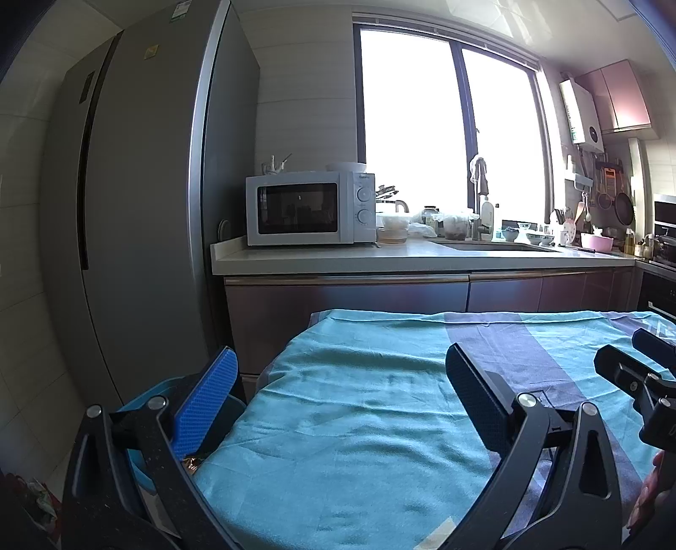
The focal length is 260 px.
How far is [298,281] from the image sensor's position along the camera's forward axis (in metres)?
0.700

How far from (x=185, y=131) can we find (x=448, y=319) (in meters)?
0.751

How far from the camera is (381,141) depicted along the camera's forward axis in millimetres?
1261

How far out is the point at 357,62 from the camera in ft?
3.668

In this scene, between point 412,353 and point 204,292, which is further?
point 204,292

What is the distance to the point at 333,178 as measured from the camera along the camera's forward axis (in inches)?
32.11

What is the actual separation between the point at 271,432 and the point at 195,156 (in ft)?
2.136

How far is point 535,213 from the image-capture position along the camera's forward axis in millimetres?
1403

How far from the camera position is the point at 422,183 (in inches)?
51.70

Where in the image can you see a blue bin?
[140,466]

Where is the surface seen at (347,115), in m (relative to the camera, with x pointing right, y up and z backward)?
(0.031, 0.777, -1.117)

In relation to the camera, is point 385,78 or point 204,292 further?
point 385,78

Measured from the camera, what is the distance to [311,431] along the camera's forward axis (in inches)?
8.44

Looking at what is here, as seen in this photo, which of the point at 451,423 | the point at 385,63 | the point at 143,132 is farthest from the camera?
the point at 385,63

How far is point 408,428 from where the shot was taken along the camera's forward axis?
8.49 inches

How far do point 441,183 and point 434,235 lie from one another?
1.189 ft

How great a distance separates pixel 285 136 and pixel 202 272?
2.692 feet

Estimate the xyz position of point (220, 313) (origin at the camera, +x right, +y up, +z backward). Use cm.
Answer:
(-36.5, -12.2, -72.0)
